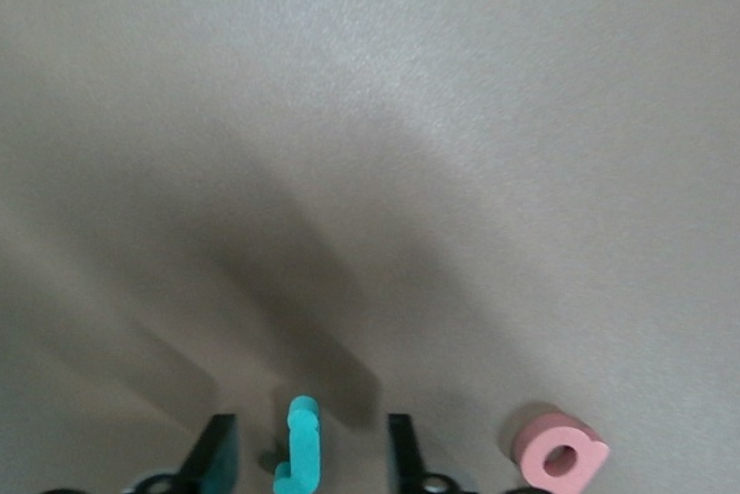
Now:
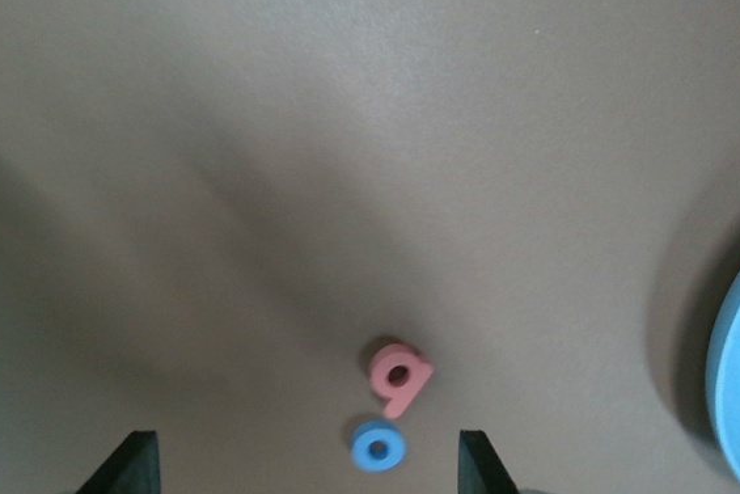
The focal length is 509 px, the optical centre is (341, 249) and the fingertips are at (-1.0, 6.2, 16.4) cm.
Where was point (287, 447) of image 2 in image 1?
out of view
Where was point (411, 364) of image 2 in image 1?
[578, 444]
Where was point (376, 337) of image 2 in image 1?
[524, 404]
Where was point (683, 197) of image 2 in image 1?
out of view
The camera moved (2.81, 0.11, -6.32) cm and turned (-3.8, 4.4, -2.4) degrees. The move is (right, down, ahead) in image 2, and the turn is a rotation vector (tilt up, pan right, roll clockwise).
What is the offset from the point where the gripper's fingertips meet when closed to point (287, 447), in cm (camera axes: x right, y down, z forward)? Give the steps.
In image 1: out of view, so can't triangulate
Depth ≈ 24.7 cm
Right of the camera = (x - centre x) × depth / focal length = (287 - 341) × 24.7 / 509 = -2.6 cm
Down from the camera = (y - centre y) × depth / focal length = (447 - 249) × 24.7 / 509 = 9.6 cm
Offset = (right, down, depth) - fingertips = (-2.6, 9.6, 24.7) - (-1.0, 6.2, 16.4) = (-1.6, 3.4, 8.3) cm
If I closed now, would that point be between the fingertips? no
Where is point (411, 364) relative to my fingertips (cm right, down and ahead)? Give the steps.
In image 1: (578, 444)
Lens distortion: small
With the camera's turn undone = (578, 444) rotated by (3.8, -4.4, 2.4) degrees = (520, 409)
Shift in x = 520 - 411 = 109 px
Pixels from centre = 520 - 341 = 179 px
Depth = (focal length × move right - pixels from centre × move ahead) / shift = (509 × 2.81 - 179 × (-6.32)) / 109 = (1430.29 - (-1131.28)) / 109 = 2561.57 / 109 = 23.5 cm
Right of the camera = (x - centre x) × depth / focal length = (411 - 341) × 23.5 / 509 = 3.2 cm
Down from the camera = (y - centre y) × depth / focal length = (364 - 249) × 23.5 / 509 = 5.3 cm
Offset = (right, down, depth) - fingertips = (3.2, 5.3, 23.5) - (-1.0, 6.2, 16.4) = (4.2, -0.9, 7.1) cm
If I closed now, would that point be between the fingertips? no
